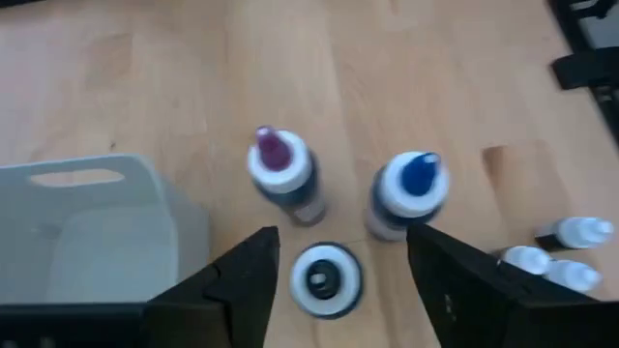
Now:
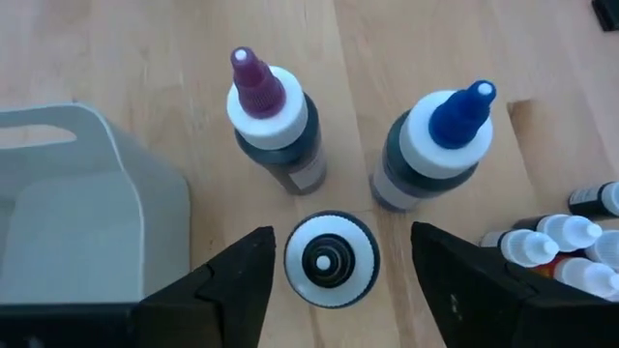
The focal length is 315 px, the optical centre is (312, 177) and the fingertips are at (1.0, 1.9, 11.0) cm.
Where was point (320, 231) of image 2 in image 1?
[317, 257]
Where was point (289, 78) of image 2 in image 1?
[297, 142]
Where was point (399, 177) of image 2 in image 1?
[381, 215]
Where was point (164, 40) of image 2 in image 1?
[193, 94]
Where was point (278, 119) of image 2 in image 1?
[287, 172]
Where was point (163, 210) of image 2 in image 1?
[191, 236]
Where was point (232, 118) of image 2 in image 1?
[251, 170]
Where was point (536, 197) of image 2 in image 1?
[506, 230]
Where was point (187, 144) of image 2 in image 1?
[208, 181]
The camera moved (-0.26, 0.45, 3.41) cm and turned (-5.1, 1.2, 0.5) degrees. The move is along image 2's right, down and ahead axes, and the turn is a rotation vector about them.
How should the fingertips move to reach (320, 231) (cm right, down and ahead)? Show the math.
Match in image 1: (317, 257)
Lens distortion: small
With the camera's turn undone = (317, 257) rotated by (5.1, -1.2, -0.5) degrees = (311, 228)
Shift in x = 311 - 320 = -9 px, too small to triangulate
Depth by eye ≈ 9.0 cm
Right of the camera = (x - centre x) · depth / focal length = (320 - 312) · 9.0 / 315 = 0.2 cm
Down from the camera = (y - centre y) · depth / focal length = (231 - 177) · 9.0 / 315 = 1.5 cm
Offset = (right, down, depth) - fingertips = (0.2, 1.5, 9.0) - (1.0, 1.9, 11.0) = (-0.8, -0.4, -2.0) cm
Would the fingertips close on that exact spot? yes
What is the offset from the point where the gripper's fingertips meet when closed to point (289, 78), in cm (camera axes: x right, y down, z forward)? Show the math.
Match in image 1: (297, 142)
Lens distortion: small
With the camera's turn undone = (297, 142) rotated by (5.1, -1.2, -0.5) degrees = (290, 113)
Shift in y = 113 - 78 = 35 px
Pixels from centre = 113 - 177 = -64 px
Depth = (focal length · move down - pixels from centre · move ahead) / shift = (315 · 0.45 - (-64) · 3.41) / 35 = (141.75 - (-218.24)) / 35 = 359.99 / 35 = 10.3 cm
Right of the camera = (x - centre x) · depth / focal length = (289 - 312) · 10.3 / 315 = -0.8 cm
Down from the camera = (y - centre y) · depth / focal length = (78 - 177) · 10.3 / 315 = -3.2 cm
Offset = (right, down, depth) - fingertips = (-0.8, -3.2, 10.3) - (1.0, 1.9, 11.0) = (-1.8, -5.1, -0.7) cm
Would the fingertips close on that exact spot? no
